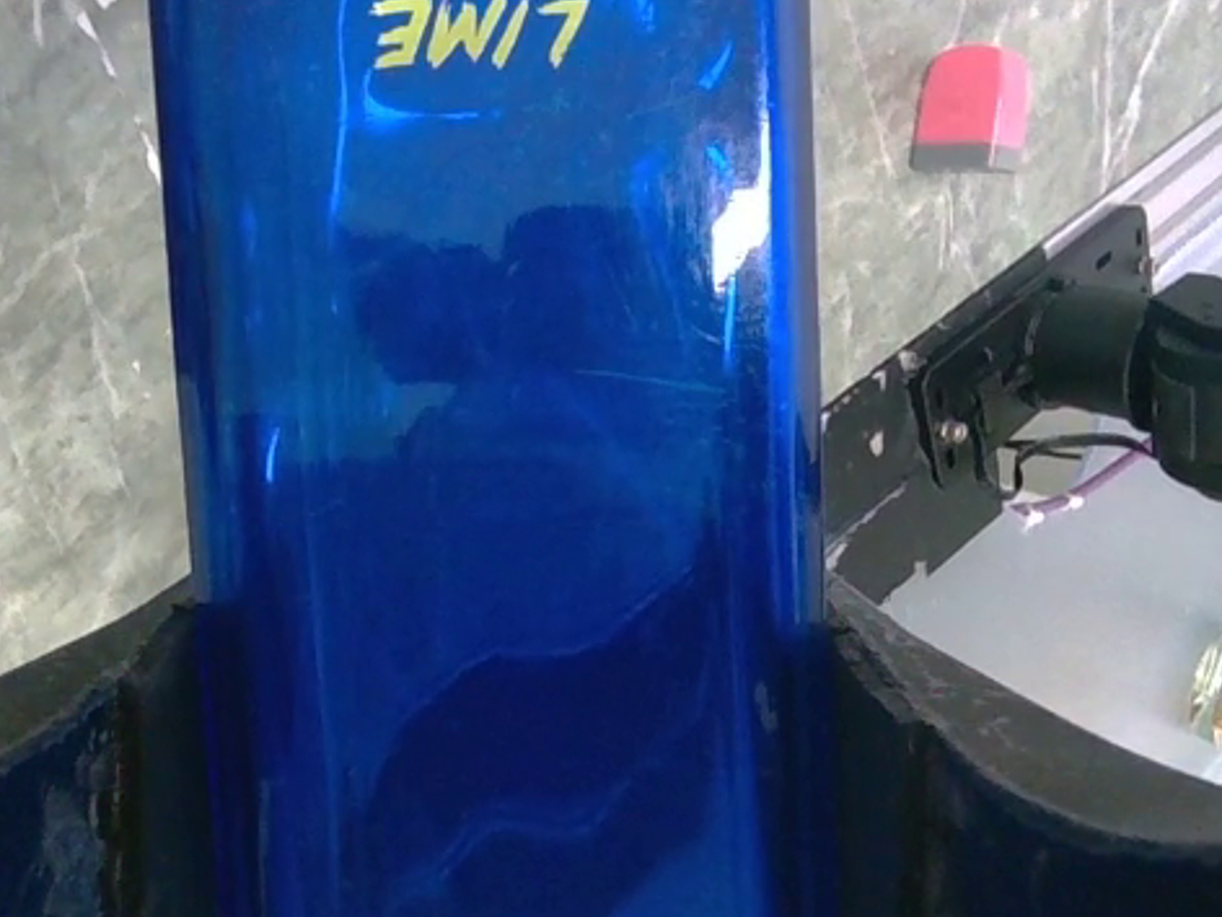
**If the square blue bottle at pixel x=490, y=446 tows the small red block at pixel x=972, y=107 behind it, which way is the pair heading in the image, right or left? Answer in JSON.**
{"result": "left"}

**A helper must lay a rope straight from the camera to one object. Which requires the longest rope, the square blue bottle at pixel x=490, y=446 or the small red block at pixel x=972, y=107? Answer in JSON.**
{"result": "the small red block"}

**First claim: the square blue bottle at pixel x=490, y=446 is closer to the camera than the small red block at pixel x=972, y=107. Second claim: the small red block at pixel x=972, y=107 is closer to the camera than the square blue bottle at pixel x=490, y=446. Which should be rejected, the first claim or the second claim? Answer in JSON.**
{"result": "the second claim"}

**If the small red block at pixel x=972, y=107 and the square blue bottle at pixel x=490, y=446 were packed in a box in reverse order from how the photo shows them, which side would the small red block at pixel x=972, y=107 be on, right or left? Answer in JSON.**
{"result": "left"}

